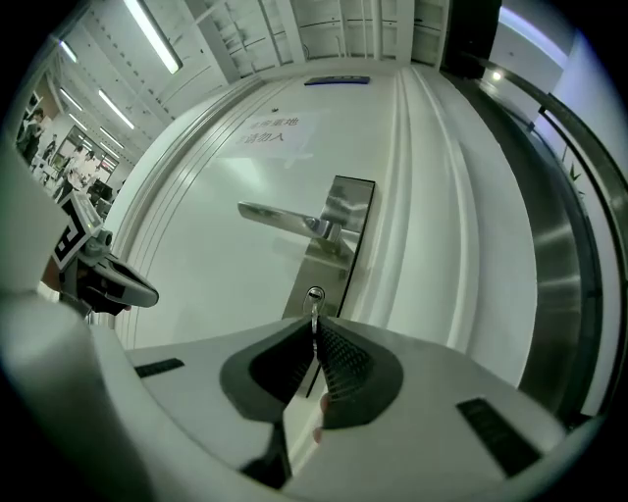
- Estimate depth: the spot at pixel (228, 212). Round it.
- The spot at pixel (228, 212) sits about 28 centimeters away.
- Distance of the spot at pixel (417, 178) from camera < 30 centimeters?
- yes
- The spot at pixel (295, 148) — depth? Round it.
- Roughly 31 centimeters from the viewpoint.
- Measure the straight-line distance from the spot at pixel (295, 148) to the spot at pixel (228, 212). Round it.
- Just about 21 centimeters.
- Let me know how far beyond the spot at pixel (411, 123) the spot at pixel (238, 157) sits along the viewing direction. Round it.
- Around 10 centimeters, I think.
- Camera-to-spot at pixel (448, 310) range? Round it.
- Somewhere near 12 centimeters.
